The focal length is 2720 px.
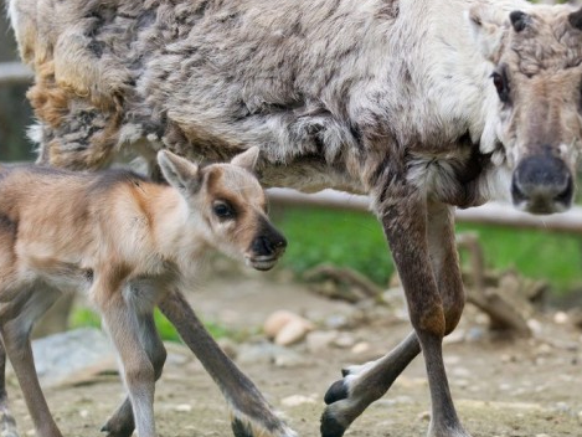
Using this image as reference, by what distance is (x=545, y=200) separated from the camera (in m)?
10.1

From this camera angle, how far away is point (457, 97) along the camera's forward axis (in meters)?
11.7

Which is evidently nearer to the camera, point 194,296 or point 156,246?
point 156,246

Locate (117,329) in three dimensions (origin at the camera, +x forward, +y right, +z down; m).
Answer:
(10.94, -0.70, 0.45)

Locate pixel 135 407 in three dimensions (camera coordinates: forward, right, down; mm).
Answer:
(10804, -617, 753)

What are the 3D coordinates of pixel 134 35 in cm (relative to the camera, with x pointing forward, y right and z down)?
(1411, -81, -95)

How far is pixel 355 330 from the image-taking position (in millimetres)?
19596

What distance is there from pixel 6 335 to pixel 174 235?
1601 millimetres

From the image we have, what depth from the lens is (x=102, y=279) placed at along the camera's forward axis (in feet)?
36.2

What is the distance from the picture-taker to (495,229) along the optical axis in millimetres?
27068

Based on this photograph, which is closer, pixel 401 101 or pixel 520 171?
pixel 520 171

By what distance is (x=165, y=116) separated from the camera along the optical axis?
13903 mm

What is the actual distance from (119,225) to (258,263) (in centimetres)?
115

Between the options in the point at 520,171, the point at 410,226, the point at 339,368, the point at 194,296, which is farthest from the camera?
the point at 194,296

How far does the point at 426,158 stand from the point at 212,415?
3006 mm

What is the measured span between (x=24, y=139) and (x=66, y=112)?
16.7m

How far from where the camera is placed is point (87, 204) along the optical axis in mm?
11469

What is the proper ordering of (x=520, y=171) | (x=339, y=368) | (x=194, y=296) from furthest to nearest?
(x=194, y=296) → (x=339, y=368) → (x=520, y=171)

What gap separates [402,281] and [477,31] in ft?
4.46

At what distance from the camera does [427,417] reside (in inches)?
557

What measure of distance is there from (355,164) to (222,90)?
1.33 m

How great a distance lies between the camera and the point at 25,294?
12.2 meters

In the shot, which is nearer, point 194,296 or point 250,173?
point 250,173
